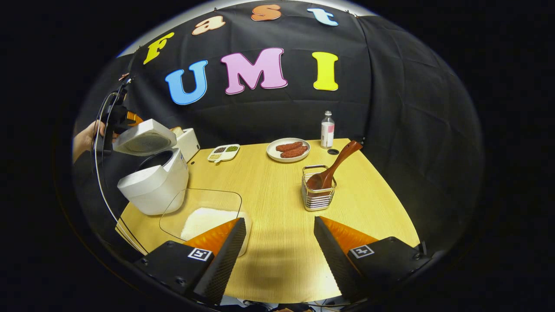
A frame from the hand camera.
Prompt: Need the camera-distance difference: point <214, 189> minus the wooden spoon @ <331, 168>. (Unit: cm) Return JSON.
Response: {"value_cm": 15}

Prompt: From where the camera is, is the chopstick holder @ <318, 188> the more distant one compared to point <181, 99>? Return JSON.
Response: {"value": false}

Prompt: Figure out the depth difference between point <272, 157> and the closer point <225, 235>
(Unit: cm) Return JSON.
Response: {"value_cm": 50}

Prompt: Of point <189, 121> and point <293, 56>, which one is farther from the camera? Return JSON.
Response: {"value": "point <189, 121>"}

